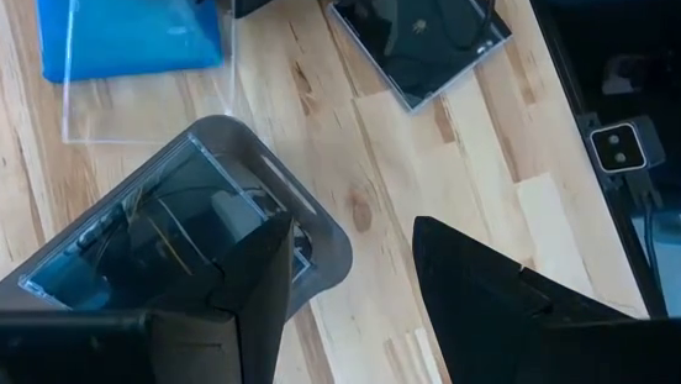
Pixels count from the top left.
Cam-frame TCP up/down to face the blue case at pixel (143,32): Up
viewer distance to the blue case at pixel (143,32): 32.1cm
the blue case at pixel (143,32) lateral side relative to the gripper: Left
